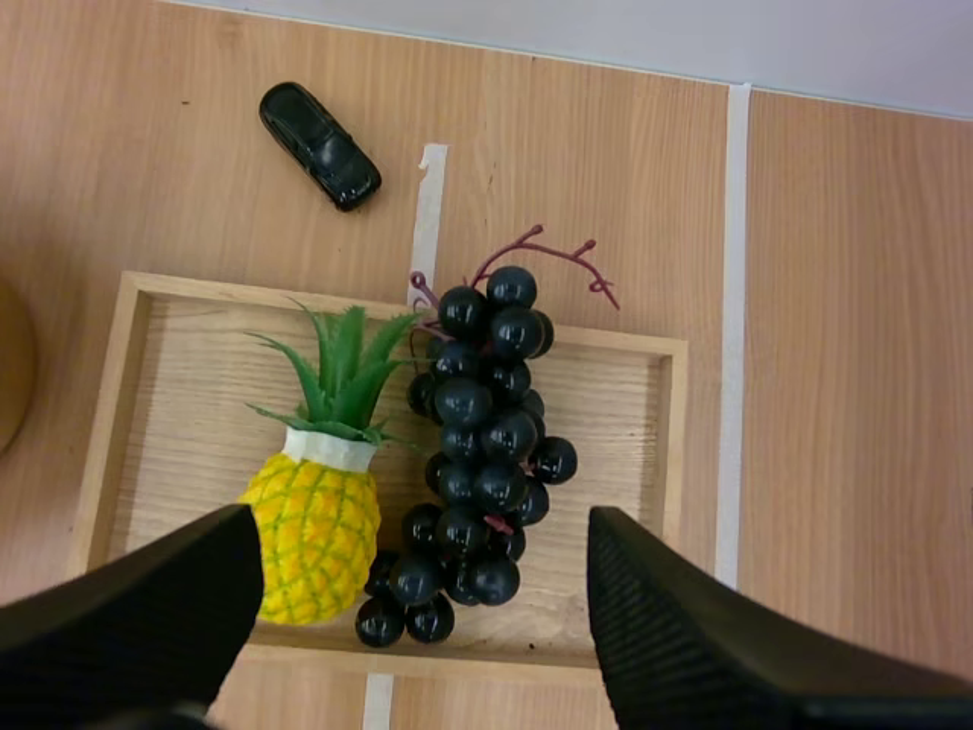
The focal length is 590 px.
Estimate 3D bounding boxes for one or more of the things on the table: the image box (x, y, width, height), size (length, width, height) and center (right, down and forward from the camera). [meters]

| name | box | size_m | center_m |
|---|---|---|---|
| black toy car | [260, 82, 122, 129] | [0.067, 0.026, 0.022] | [-0.081, -0.106, 0.291] |

